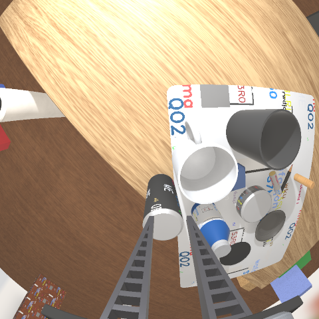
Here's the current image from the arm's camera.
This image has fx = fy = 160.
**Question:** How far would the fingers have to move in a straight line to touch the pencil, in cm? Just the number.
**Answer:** 36.4

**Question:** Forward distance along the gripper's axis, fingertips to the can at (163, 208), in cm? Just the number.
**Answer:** 6.2

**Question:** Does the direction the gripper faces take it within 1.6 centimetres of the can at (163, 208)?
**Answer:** No

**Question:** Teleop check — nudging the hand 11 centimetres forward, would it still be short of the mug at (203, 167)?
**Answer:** Yes

